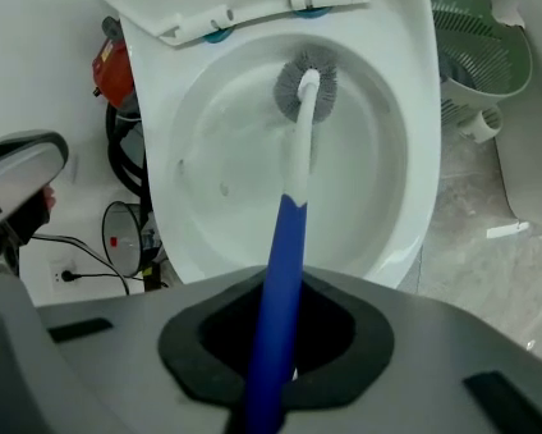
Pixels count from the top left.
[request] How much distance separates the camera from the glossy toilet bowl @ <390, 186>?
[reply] The camera is 203 mm from the glossy toilet bowl @ <390, 186>.
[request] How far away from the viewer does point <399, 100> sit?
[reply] 152 mm.
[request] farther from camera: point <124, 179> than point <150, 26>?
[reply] Yes
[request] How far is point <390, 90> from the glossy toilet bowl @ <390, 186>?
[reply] It's about 111 mm.
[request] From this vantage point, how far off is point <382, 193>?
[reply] 220 mm.
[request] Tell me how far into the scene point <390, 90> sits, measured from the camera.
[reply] Close to 156 mm.
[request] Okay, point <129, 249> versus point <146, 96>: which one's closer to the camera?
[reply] Point <146, 96>, it seems.
